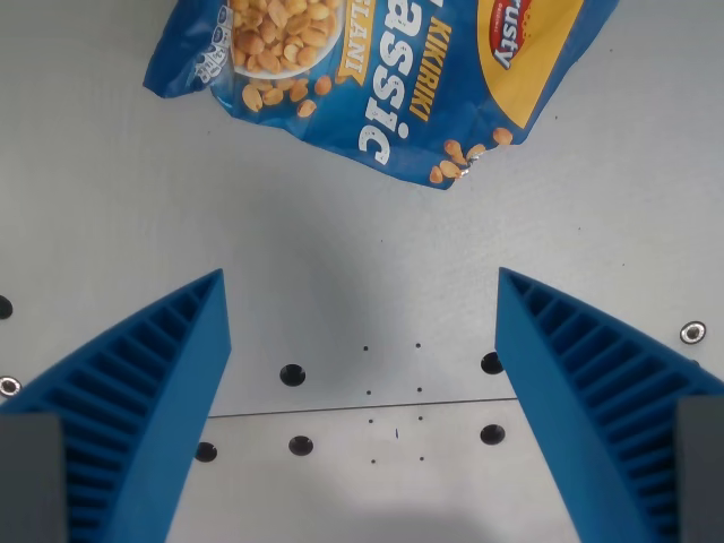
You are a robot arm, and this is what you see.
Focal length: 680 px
The real-world distance between pixel (377, 341) and pixel (43, 181) is approximately 0.233 meters.
The range from the camera to pixel (483, 405) is 0.493 meters.
The z-distance from the camera to pixel (473, 302) is 0.458 meters.
Seen from the camera, pixel (377, 341) lies at a depth of 0.469 meters.
Relative to the camera, pixel (567, 54) sits at a depth of 0.358 meters.
